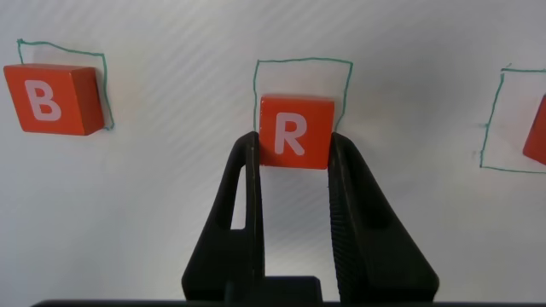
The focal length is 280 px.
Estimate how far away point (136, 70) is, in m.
0.126
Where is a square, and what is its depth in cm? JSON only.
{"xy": [522, 85], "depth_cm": 11.9}
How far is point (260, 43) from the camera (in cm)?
11.8
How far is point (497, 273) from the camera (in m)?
0.159
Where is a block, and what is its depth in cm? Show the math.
Pixel: (54, 92)
Opposite edges: (54, 65), (54, 133)
Size in the image = 133 - 65 = 68 px
True size ≈ 3.0 cm
Depth = focal length × true size / size in the image = 280 × 3.0 / 68 = 12.4 cm
